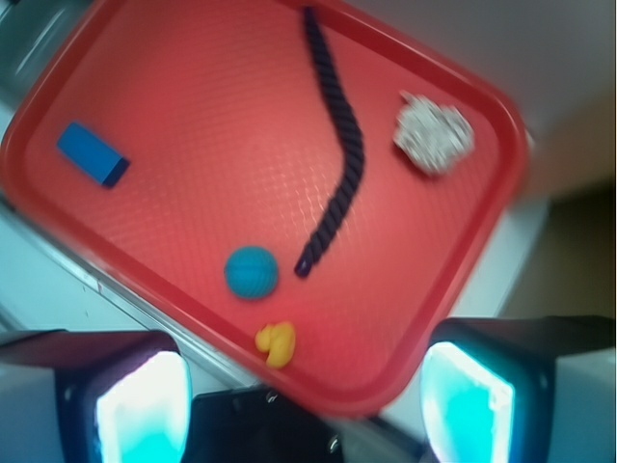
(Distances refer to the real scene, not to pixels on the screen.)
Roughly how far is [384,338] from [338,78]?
0.246m

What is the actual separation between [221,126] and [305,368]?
236 millimetres

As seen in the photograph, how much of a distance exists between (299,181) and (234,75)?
124 millimetres

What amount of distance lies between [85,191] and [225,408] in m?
0.238

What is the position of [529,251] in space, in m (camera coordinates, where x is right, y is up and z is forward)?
(0.217, -0.014, 0.279)

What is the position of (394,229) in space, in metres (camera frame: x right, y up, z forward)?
(0.093, 0.006, 0.291)

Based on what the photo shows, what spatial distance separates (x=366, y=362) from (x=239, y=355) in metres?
0.112

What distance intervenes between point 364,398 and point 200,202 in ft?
0.746

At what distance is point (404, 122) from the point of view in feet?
0.926

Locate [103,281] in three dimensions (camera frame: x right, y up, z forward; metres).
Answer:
(-0.180, -0.043, 0.295)

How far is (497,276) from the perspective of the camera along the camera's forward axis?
28.3 centimetres

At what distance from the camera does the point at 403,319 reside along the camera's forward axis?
283 mm

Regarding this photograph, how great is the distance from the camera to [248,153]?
29.8 centimetres

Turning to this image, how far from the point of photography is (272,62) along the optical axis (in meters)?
0.306

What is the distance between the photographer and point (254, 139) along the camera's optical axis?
29.9cm

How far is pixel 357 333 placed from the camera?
28.2cm

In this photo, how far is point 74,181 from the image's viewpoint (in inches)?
11.69

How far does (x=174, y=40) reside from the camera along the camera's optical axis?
0.309m
